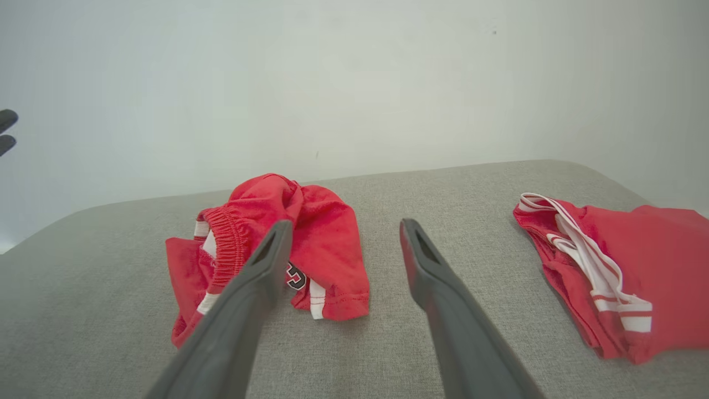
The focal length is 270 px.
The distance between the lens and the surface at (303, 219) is 0.263 meters.
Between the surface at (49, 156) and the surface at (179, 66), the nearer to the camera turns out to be the surface at (179, 66).
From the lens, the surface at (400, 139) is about 0.595 meters away.
